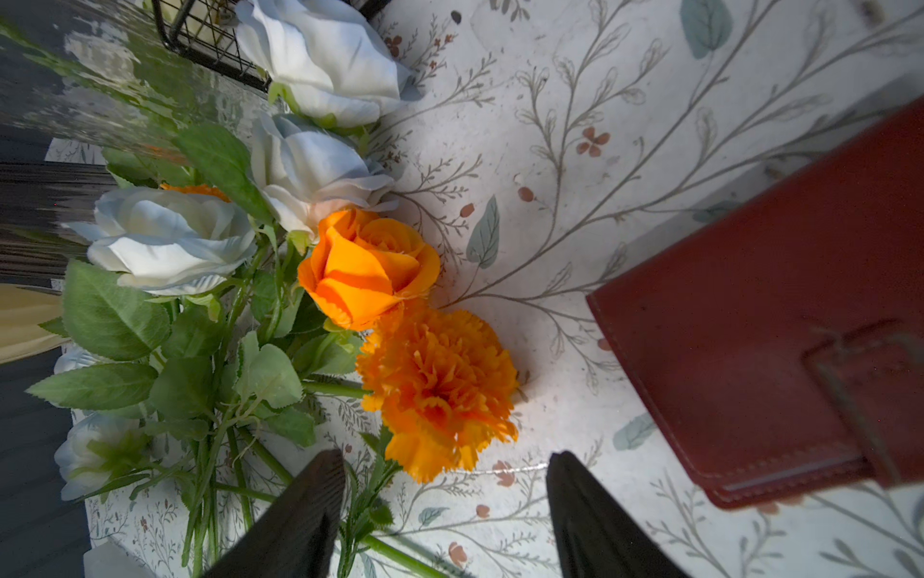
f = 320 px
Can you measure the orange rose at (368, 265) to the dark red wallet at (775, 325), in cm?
I get 13.9 centimeters.

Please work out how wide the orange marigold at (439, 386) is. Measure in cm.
That'd be about 6.0 centimeters.

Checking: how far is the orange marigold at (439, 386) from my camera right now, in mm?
It's about 129 millimeters away.

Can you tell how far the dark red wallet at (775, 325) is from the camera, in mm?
Depth: 94 millimeters.

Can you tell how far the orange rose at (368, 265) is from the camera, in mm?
It's roughly 139 millimeters from the lens.

